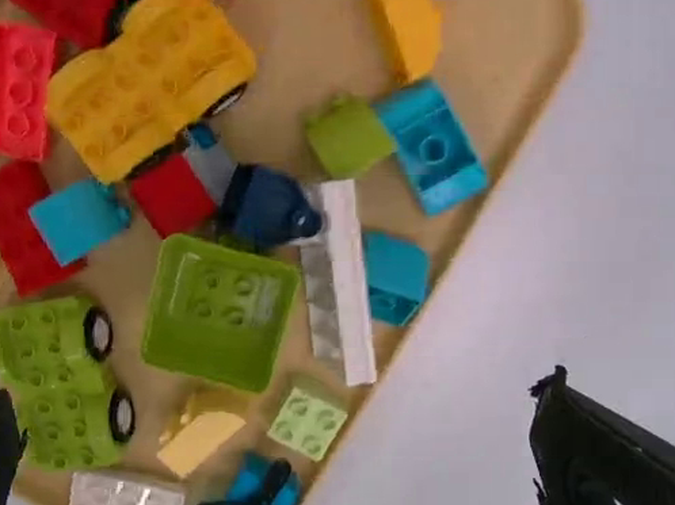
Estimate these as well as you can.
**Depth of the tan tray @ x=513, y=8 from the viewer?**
around 253 millimeters

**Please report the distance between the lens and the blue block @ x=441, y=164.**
around 249 millimeters

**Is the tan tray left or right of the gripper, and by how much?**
right: 115 millimeters

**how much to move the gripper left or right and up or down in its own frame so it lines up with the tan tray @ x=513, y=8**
right: 115 millimeters and up: 54 millimeters

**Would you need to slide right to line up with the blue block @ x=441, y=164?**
yes

